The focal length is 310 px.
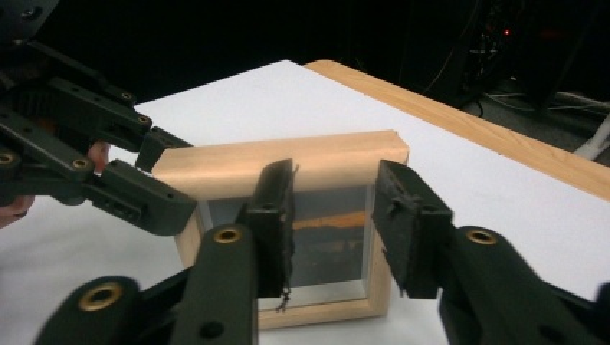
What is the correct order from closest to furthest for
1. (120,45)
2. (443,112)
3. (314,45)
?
(443,112) < (120,45) < (314,45)

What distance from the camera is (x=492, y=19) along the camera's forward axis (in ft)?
4.81

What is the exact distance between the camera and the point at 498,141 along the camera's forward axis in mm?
398

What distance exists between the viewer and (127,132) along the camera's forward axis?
0.554 ft

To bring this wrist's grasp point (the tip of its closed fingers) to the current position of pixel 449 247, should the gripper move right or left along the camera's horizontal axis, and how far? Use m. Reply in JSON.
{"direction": "right", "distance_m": 0.024}

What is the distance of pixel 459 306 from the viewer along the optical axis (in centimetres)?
6.6

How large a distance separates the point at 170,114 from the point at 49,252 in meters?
0.23

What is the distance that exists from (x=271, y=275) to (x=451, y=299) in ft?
0.14

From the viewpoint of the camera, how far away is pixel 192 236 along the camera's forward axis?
154 mm

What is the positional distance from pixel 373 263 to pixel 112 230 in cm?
22.8

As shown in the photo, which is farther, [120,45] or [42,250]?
[120,45]

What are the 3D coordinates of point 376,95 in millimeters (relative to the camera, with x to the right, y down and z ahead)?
(116, -124, 505)

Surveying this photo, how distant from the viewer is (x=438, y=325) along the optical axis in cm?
20.3

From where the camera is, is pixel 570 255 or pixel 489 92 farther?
pixel 489 92

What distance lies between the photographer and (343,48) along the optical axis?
1.32 m

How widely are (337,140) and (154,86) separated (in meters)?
0.71

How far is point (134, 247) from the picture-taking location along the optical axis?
25.8 centimetres

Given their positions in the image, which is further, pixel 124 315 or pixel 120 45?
pixel 120 45

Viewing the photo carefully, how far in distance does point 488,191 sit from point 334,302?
0.20 meters

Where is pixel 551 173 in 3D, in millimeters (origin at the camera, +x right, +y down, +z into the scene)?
(276, 1, 346)

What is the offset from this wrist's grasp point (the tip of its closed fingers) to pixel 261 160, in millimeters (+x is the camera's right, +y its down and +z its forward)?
(-28, -12, 28)

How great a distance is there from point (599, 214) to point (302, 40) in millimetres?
1037

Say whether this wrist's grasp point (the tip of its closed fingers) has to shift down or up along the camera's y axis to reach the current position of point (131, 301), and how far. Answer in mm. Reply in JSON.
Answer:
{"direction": "down", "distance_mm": 17}

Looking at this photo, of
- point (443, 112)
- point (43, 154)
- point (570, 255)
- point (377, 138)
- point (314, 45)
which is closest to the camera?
point (43, 154)

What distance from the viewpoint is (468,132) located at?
1.362ft

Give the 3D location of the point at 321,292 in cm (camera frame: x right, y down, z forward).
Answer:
(1.1, 7.5, 19.4)

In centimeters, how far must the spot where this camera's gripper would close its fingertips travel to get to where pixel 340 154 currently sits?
3.5
